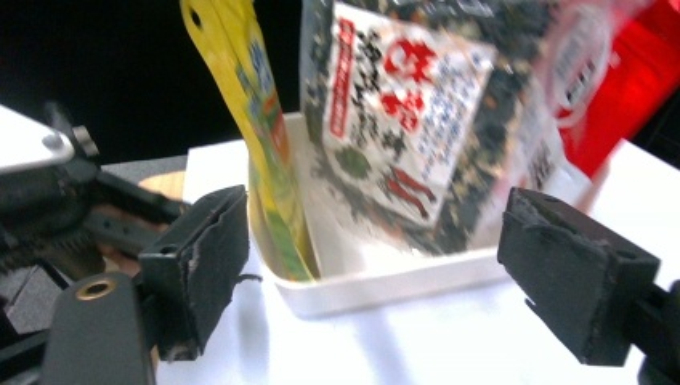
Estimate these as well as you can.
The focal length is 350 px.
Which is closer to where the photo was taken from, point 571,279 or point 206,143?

point 571,279

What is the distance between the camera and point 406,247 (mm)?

260 millimeters

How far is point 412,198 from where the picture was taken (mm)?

229 millimeters

